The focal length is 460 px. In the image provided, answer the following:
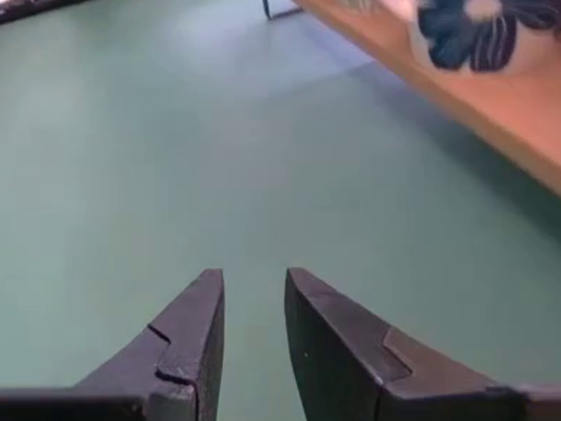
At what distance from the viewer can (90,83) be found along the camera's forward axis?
417 mm

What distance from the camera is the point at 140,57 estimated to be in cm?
43.9

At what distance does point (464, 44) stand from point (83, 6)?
1.764ft

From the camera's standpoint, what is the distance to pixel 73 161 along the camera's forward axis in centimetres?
32.6

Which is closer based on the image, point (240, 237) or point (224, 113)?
point (240, 237)

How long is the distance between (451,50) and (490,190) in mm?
75

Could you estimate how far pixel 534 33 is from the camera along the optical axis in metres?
0.21

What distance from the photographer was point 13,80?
0.45m

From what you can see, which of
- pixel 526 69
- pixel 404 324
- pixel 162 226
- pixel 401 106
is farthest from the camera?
pixel 401 106

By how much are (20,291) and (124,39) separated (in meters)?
0.33

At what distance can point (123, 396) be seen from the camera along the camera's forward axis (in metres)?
0.03

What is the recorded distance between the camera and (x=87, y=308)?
228mm

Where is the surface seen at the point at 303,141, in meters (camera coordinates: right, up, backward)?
(0.014, 0.044, -0.305)

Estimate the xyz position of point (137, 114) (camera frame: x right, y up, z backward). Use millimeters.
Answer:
(-115, 77, -362)

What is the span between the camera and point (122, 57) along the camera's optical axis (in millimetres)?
447

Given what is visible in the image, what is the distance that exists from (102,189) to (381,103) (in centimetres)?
19.6

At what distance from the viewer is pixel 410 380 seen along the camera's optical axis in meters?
0.06

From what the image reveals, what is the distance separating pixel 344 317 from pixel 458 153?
0.724 feet

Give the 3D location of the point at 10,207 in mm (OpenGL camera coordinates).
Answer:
(-185, 2, -298)

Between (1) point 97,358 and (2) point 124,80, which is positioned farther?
(2) point 124,80

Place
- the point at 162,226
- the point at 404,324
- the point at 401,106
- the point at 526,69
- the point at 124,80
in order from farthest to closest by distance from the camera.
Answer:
the point at 124,80
the point at 401,106
the point at 162,226
the point at 526,69
the point at 404,324

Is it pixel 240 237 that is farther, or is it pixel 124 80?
pixel 124 80
